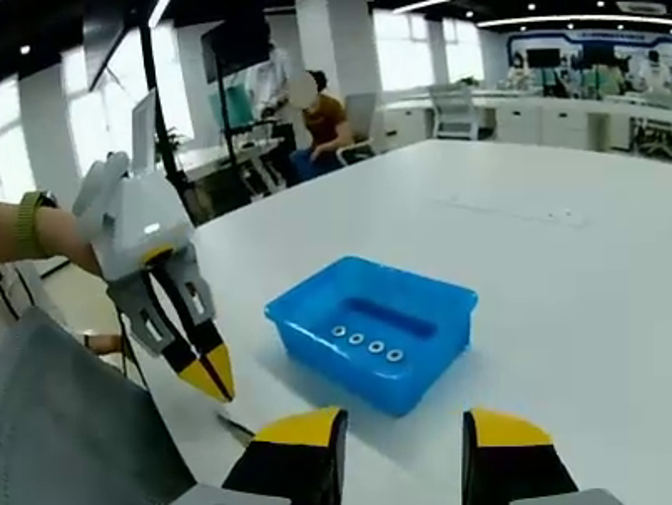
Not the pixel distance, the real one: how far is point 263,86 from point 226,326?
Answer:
237.7 cm
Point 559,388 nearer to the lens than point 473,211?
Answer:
yes
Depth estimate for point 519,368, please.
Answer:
25.8 cm
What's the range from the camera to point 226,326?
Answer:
41.1 cm
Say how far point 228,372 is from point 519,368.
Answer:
24.3 cm
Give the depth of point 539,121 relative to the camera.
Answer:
211.7 cm
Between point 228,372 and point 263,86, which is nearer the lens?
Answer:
point 228,372
